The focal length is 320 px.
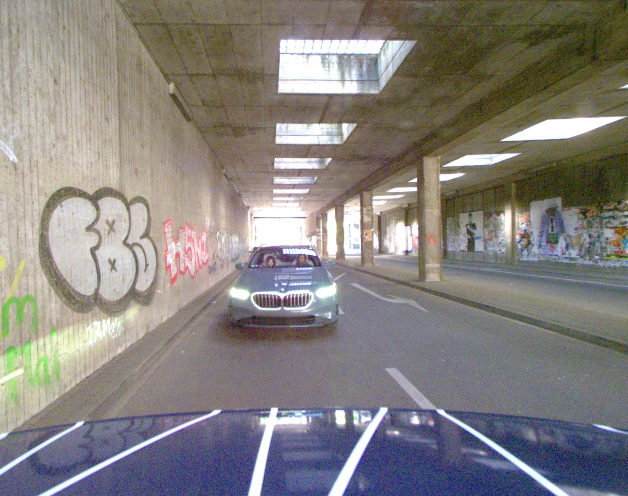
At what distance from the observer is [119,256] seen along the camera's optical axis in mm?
4208

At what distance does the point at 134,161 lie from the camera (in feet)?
15.8

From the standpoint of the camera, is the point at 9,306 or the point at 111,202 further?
the point at 111,202

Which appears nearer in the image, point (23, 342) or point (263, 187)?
point (23, 342)

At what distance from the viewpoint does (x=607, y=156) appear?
1415 cm

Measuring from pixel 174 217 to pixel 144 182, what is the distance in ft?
5.54

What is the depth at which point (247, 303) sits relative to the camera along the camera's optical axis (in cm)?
496

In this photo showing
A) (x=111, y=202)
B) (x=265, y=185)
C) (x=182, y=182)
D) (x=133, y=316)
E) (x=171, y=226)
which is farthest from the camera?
(x=265, y=185)

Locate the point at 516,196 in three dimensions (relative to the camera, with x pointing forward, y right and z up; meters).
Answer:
(19.16, 10.76, 2.80)

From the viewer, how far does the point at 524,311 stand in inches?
286

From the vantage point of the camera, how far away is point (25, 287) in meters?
2.49

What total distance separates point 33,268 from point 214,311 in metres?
5.53

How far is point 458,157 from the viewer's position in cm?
1356

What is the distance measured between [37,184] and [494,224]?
22.6 metres

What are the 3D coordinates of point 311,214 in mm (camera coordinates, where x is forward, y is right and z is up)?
(40067, -708, 4073)

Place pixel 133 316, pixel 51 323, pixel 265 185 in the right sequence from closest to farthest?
pixel 51 323, pixel 133 316, pixel 265 185

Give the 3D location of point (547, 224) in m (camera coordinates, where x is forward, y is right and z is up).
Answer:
(17.20, 11.05, 1.13)

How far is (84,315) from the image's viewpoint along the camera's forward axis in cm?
332

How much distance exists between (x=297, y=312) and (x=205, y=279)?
5908 mm

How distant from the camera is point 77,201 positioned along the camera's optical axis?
10.7 feet

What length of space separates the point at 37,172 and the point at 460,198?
25232 millimetres

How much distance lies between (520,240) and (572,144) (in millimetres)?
7401

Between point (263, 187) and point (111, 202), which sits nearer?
point (111, 202)
